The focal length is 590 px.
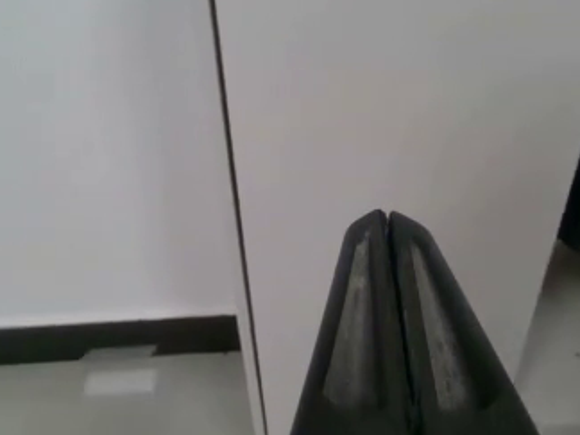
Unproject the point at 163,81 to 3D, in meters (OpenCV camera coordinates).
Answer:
(-0.121, -0.131, 0.589)

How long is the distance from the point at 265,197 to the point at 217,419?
41.3 cm

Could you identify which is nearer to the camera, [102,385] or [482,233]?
[482,233]

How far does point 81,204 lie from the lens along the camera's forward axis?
668 mm

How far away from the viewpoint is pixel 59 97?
23.43 inches

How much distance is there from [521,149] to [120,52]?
0.38 meters

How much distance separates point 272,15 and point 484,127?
147mm

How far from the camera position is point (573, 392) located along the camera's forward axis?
0.57 m

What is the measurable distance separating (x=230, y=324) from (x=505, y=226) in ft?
1.47

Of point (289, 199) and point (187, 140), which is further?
point (187, 140)

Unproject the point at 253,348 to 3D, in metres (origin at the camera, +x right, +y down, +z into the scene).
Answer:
(-0.029, 0.106, 0.470)

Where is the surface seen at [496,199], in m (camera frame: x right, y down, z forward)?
(0.143, -0.012, 0.393)

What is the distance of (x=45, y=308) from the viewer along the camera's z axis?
0.75 metres

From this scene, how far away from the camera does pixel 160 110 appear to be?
60.6 cm

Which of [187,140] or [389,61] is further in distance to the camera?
[187,140]

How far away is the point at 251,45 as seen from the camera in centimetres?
33.3

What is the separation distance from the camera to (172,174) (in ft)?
2.13

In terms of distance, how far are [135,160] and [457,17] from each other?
0.41 metres

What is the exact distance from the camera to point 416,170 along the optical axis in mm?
381

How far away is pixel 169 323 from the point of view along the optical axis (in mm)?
766

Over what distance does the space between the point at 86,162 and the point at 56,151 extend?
31 mm
